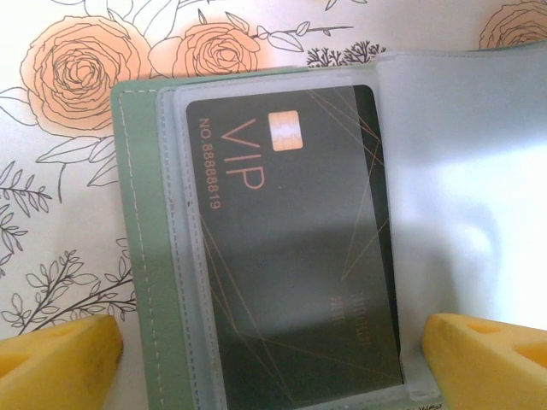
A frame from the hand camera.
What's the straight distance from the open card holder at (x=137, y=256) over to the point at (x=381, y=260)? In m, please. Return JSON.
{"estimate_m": 0.068}
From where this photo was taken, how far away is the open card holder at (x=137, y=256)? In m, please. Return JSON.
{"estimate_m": 0.092}
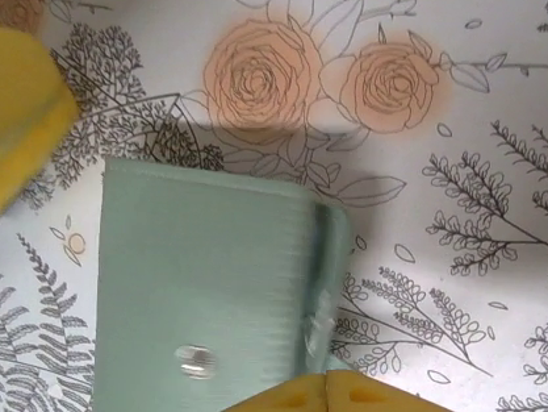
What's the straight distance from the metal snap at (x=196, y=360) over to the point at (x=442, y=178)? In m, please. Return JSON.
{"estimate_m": 0.084}
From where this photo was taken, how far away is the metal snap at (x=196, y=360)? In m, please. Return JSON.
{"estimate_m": 0.142}
